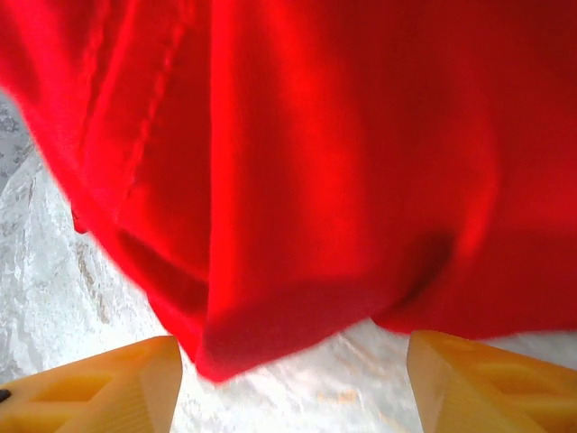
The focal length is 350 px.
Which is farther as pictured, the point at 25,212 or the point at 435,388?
the point at 25,212

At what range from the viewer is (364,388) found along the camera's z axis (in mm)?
177

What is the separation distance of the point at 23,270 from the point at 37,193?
4.65 inches

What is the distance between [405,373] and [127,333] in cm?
22.3

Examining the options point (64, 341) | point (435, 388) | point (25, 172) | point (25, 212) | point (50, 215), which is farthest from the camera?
point (25, 172)

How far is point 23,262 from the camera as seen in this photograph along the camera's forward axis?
0.435m

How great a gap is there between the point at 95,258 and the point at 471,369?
36.4 centimetres

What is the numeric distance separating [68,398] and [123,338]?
24.2 cm

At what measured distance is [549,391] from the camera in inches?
2.45

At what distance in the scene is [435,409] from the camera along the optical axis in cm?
7.8

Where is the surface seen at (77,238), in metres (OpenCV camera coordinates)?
(-0.233, 0.024, 0.384)

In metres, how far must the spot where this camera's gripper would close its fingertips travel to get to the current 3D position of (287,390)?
0.122

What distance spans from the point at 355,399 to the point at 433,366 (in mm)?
115

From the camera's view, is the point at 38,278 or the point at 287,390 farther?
the point at 38,278

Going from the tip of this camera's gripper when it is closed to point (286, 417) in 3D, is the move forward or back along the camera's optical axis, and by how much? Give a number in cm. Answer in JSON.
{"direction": "forward", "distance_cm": 10.0}

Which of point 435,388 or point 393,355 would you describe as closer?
point 435,388

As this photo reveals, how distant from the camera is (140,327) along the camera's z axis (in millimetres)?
281

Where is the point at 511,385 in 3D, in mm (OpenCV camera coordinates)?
(46, 35, 72)

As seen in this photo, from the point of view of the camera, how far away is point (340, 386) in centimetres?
18.4

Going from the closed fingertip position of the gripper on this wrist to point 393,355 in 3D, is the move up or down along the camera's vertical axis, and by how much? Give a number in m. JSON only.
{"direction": "down", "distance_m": 0.034}

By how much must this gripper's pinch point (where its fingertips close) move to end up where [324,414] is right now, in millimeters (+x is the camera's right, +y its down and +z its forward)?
(17, 68, 90)

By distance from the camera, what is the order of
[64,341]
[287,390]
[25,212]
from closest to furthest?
[287,390] < [64,341] < [25,212]

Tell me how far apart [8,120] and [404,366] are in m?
0.747

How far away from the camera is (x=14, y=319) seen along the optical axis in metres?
0.396

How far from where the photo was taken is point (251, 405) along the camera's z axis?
0.207 metres

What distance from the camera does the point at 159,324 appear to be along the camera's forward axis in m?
0.271

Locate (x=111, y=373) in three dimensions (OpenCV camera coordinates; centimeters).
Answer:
(-3.7, 3.2, 7.2)
